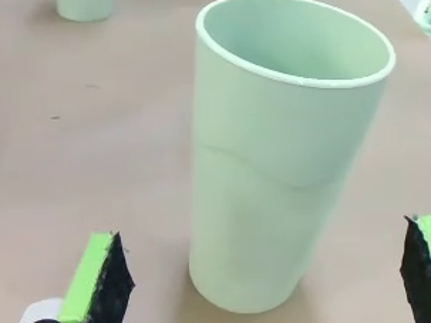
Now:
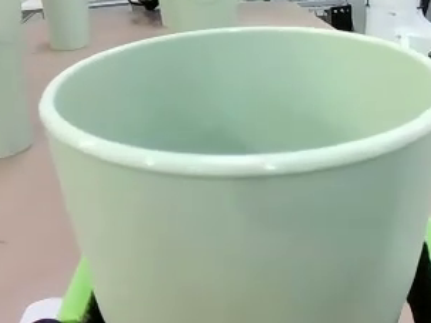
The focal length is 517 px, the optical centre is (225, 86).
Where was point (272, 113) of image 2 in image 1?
[325, 43]
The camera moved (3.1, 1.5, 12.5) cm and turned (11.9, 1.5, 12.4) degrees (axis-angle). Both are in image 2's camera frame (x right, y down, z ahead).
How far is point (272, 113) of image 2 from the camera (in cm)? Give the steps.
Same point in image 1: (325, 43)
Lens distortion: small
Without the rotation = (325, 43) rotated by (-11.9, -1.5, -12.4) degrees = (311, 131)
Shift in x = 311 - 272 = 39 px
Pixels from centre = 311 - 225 = 86 px
Depth = (focal length · move right - pixels from centre · move ahead) / shift = (517 · 3.1 - 86 · 12.5) / 39 = (1602.7 - 1075) / 39 = 527.7 / 39 = 13.5 cm
